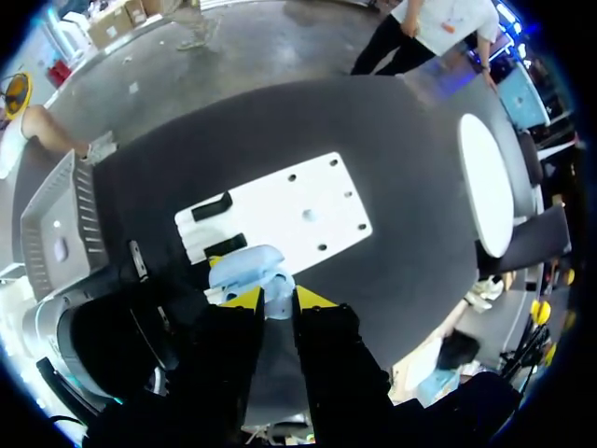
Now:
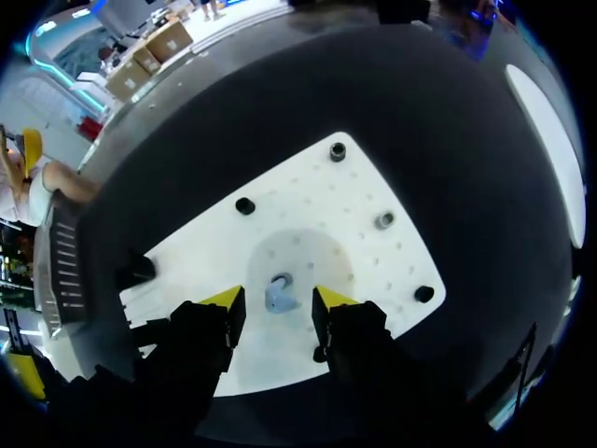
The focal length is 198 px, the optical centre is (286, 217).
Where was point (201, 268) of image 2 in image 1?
[262, 206]
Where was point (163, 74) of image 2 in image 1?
[147, 28]
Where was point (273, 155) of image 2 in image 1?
[302, 156]
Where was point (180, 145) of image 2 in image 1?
[238, 130]
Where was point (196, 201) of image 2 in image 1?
[256, 169]
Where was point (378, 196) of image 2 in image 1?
[346, 185]
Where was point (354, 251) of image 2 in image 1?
[335, 205]
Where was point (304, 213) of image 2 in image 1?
[316, 186]
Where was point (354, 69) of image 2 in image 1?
[347, 114]
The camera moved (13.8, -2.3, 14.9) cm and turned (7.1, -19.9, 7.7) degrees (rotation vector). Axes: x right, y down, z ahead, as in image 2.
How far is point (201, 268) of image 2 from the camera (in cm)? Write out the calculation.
In image 1: (262, 206)
Lens distortion: too large to triangulate
Depth by eye ≈ 14.6 cm
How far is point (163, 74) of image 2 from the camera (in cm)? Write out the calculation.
In image 1: (147, 28)
Lens distortion: too large to triangulate
Depth by eye ≈ 171.3 cm
